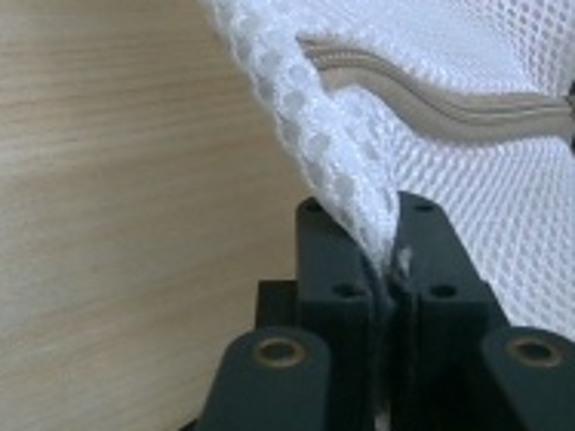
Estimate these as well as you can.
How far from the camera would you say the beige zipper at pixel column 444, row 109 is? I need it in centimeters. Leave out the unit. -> 18
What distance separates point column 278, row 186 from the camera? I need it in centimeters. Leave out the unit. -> 18
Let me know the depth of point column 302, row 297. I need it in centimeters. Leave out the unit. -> 8
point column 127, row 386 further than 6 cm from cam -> yes
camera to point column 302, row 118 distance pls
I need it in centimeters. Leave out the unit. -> 10
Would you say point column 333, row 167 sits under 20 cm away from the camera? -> yes
